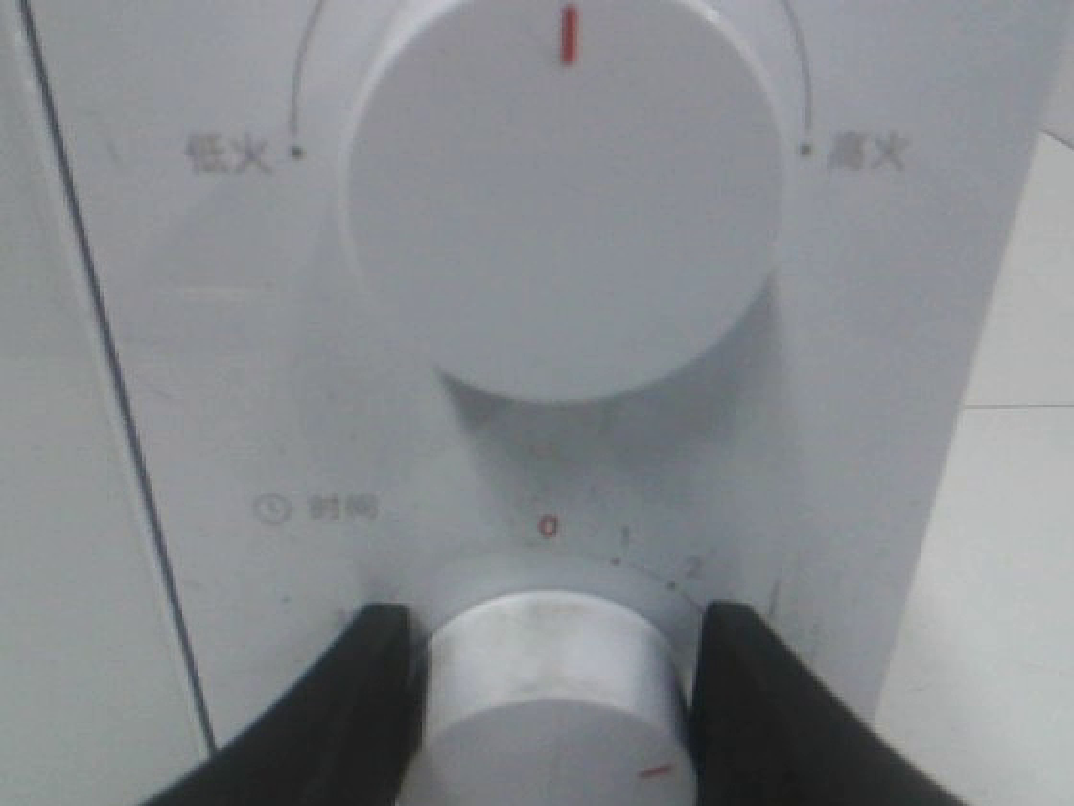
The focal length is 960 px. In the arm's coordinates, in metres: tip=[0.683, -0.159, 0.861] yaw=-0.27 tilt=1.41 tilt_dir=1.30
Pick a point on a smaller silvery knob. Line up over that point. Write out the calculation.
Smaller silvery knob: at (549, 757)
Going straight down, the gripper lands at: (554, 675)
Gap right in the image ≈ -0.001 m
Gap up in the image ≈ -0.012 m
Image right, in the arm's axes = (cos(yaw), sin(yaw)) = (cos(-0.27), sin(-0.27)) = (0.964, -0.267)
Image up, in the arm's axes = (-sin(yaw), cos(yaw)) = (0.267, 0.964)
Move = gap right × image right + gap up × image up = -0.001 × (0.964, -0.267) + (-0.012) × (0.267, 0.964) = (-0.004, -0.011) m
Target = tip + move = (0.683, -0.159) + (-0.004, -0.011) = (0.679, -0.170) m
Distance to move = √((-0.004)² + (-0.011)²) = 0.012 m
Lined up before moving (within 0.02 m)? 0.012 < 0.02, so yes
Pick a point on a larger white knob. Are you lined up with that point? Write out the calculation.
Larger white knob: at (562, 190)
Going straight down, the gripper lands at: (554, 675)
Gap right in the image ≈ -0.001 m
Gap up in the image ≈ -0.013 m, after correcting for the viewing angle (in raw pixels, the point is above the landing spot)
Image right, in the arm's axes = (cos(yaw), sin(yaw)) = (cos(-0.27), sin(-0.27)) = (0.964, -0.267)
Image up, in the arm's axes = (-sin(yaw), cos(yaw)) = (0.267, 0.964)
Move = gap right × image right + gap up × image up = -0.001 × (0.964, -0.267) + (-0.013) × (0.267, 0.964) = (-0.004, -0.012) m
Target = tip + move = (0.683, -0.159) + (-0.004, -0.012) = (0.679, -0.171) m
Distance to move = √((-0.004)² + (-0.012)²) = 0.013 m
Lined up (within 0.02 m)? 0.013 < 0.02, so yes
